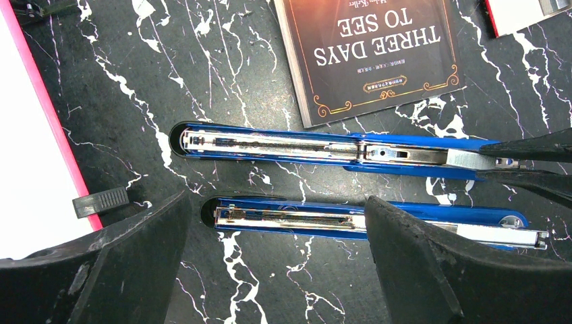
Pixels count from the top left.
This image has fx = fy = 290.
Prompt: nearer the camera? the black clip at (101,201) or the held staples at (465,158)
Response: black clip

